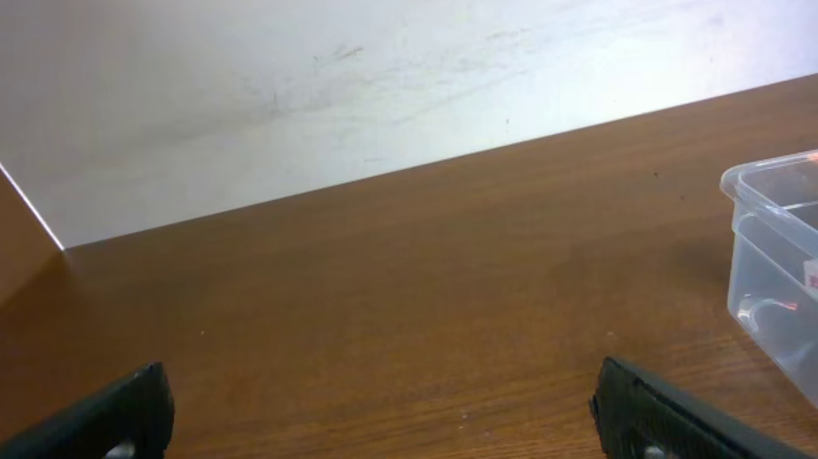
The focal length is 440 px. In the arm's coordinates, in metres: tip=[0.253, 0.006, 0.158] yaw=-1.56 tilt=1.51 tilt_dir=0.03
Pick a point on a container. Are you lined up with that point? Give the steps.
Container: at (771, 186)
Going straight down, the gripper lands: below the image
Gap right in the image: about 0.214 m
Gap up in the image: about 0.169 m
Image right, in the arm's axes = (cos(yaw), sin(yaw)) = (cos(-1.56), sin(-1.56)) = (0.011, -1.000)
Image up, in the arm's axes = (-sin(yaw), cos(yaw)) = (1.000, 0.011)
Move = gap right * image right + gap up * image up = 0.214 * (0.011, -1.000) + 0.169 * (1.000, 0.011) = (0.171, -0.212) m
New position = tip + move = (0.253, 0.006) + (0.171, -0.212) = (0.424, -0.206) m
Length of the move = sqrt(0.171^2 + (-0.212)^2) = 0.272 m
Lined up (within 0.02 m)? 0.272 >= 0.02, so no
